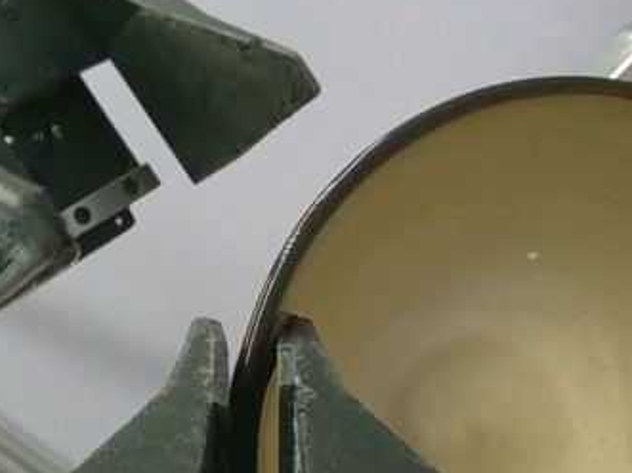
> Find the real distance, not the image one, between pixel 138,361 and pixel 4,332. [mm]
They're about 129 mm apart.
> Estimate the extra distance from the camera to pixel 485,31 compared with pixel 105,233. [mm]
Pixel 485,31 sits 289 mm further back.
> Please determine how far apart pixel 18,214 and pixel 571,206 are. [mm]
About 109 mm.
> For this image, determine the depth of pixel 138,361. [mm]
The camera is 745 mm from pixel 138,361.
